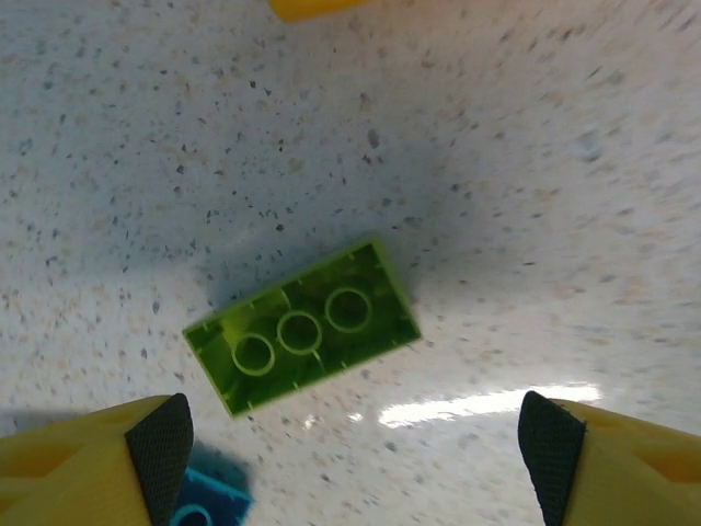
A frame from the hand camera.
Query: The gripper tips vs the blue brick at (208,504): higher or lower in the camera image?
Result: Higher.
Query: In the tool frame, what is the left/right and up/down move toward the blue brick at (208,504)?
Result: Left by 0.052 meters, down by 0.071 meters.
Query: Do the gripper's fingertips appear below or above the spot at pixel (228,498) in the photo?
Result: Above.
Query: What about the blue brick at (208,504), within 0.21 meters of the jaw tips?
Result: Yep.
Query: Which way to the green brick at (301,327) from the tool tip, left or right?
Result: Left.
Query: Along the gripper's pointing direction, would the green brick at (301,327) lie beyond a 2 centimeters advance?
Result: Yep.
